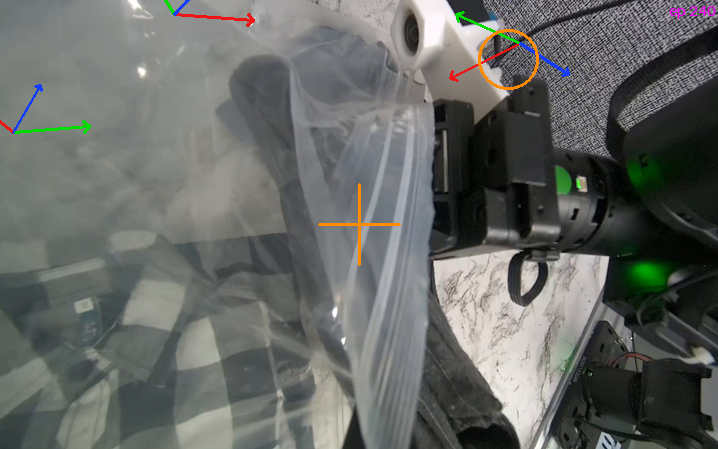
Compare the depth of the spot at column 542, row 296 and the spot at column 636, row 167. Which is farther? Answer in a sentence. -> Of the spot at column 542, row 296 and the spot at column 636, row 167, the more distant from the viewpoint is the spot at column 542, row 296.
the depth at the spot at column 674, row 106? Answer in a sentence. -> The camera sees the spot at column 674, row 106 at a depth of 4.1 in.
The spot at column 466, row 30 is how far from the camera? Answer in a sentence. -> The spot at column 466, row 30 has a depth from the camera of 5.8 in.
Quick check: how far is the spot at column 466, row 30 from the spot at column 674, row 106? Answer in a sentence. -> The 3D distance between the spot at column 466, row 30 and the spot at column 674, row 106 comes to 3.7 in.
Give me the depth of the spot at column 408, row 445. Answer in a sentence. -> The distance between the camera and the spot at column 408, row 445 comes out to 2.5 in.
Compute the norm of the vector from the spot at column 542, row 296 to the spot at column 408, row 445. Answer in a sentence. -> The spot at column 408, row 445 lies at a distance from the spot at column 542, row 296 of about 18.0 in.
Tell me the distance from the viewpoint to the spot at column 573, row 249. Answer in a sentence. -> The z-distance from the camera to the spot at column 573, row 249 is 5.6 in.
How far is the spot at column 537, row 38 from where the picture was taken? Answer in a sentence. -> Measured from the camera, the spot at column 537, row 38 is 18.9 in away.
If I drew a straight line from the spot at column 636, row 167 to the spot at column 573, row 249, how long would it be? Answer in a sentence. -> The real-world distance between the spot at column 636, row 167 and the spot at column 573, row 249 is approximately 1.8 in.
